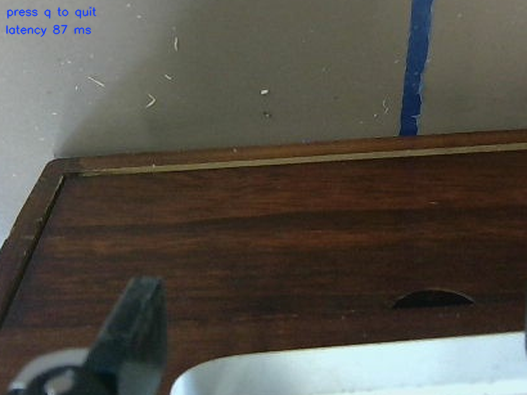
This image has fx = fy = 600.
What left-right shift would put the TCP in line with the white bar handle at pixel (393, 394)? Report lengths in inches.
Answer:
right 0.8 in
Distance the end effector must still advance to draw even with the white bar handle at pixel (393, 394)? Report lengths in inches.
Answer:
1.4 in
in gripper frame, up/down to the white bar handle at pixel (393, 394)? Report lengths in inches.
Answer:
down 2.3 in
